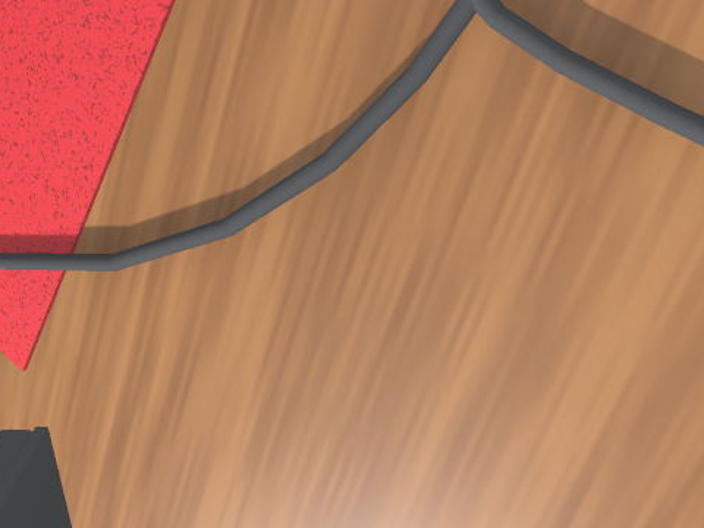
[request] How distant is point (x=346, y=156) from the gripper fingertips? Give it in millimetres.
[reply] 112
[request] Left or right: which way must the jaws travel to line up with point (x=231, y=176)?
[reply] left
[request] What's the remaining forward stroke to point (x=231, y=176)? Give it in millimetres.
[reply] 129
